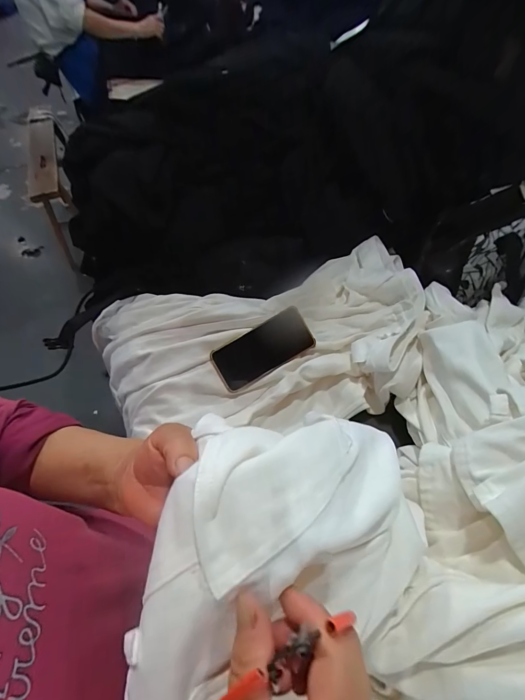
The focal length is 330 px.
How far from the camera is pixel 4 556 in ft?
0.574

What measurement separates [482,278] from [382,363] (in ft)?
0.871

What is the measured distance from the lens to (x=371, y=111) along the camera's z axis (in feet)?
1.810

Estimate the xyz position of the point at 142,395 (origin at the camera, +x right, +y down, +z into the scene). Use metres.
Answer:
(-0.199, 0.075, 0.539)

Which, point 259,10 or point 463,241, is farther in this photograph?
point 259,10

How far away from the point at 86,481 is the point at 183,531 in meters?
0.145

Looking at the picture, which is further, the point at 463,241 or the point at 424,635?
the point at 463,241

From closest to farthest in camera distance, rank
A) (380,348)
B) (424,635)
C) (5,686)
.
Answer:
(5,686) → (424,635) → (380,348)

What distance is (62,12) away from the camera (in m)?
1.208

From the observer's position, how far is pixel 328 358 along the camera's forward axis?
56.4cm

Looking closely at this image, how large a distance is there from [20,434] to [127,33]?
152.9 centimetres

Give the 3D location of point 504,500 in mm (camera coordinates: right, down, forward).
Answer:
(205, 128, 276)

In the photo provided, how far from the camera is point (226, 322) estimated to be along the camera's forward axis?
0.554m

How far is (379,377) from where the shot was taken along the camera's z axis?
0.503 meters

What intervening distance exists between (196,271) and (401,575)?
63.5cm

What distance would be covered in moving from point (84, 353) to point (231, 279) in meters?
0.941

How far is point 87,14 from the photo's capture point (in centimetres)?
118.5

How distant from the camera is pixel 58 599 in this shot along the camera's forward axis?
0.192m

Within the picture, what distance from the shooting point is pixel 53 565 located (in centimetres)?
19.9

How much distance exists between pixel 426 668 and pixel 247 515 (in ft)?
0.812

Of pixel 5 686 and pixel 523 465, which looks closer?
pixel 5 686

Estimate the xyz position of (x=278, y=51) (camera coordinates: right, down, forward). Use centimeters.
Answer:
(2.8, -53.1, 57.9)

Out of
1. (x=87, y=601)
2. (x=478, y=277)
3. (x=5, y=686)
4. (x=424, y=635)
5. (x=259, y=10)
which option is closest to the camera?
(x=5, y=686)
